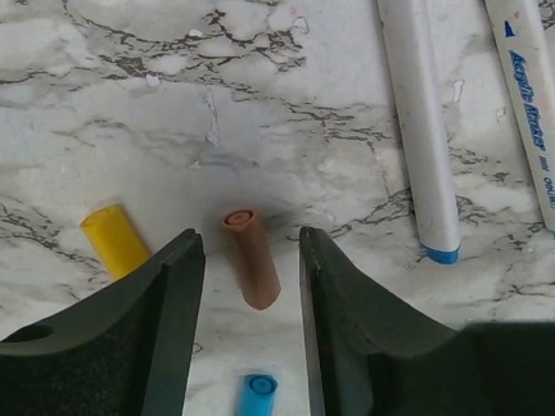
In camera coordinates, the point at (265, 260) has a depth of 160 mm.
The distance from the camera to the point at (256, 126) is 146 mm.
From the lens, the point at (446, 180) is about 153 mm away.
Measured in 3D, the distance from the point at (132, 245) to the point at (123, 295) is 63 mm.
Measured from the camera, the point at (441, 230) is 158 mm away.
Between the point at (446, 180) and the point at (441, 230), the distance is 16 mm.
